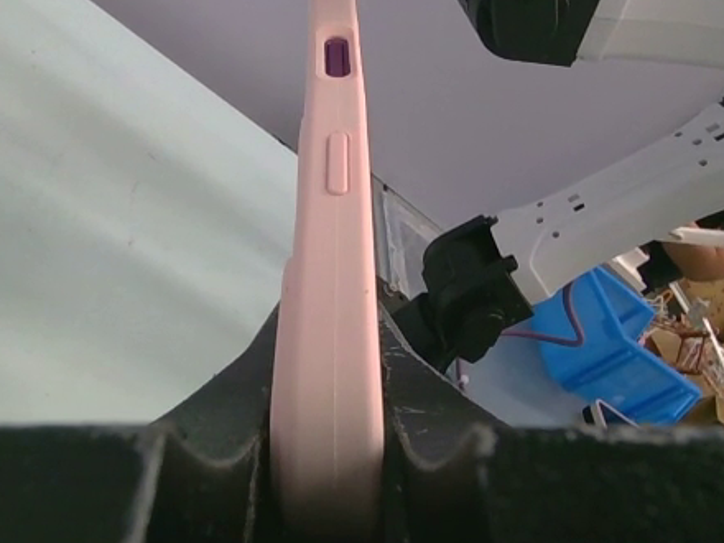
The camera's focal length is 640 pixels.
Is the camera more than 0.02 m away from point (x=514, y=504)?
yes

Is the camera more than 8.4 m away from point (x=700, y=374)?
no

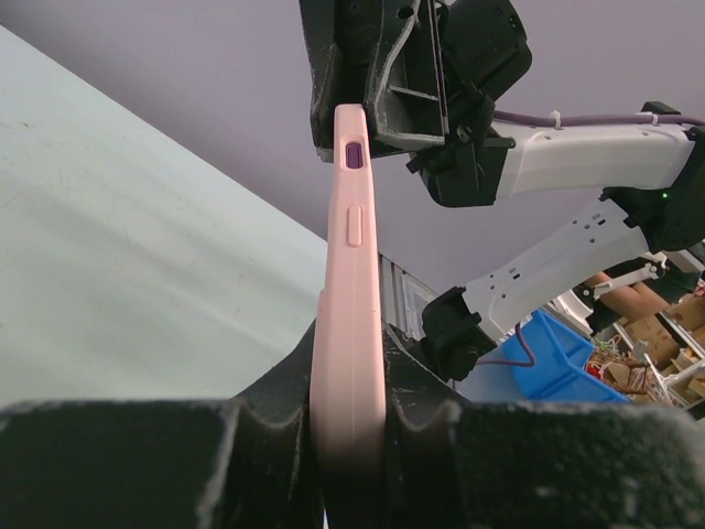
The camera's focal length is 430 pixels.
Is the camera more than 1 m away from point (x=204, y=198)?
no

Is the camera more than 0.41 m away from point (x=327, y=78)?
no

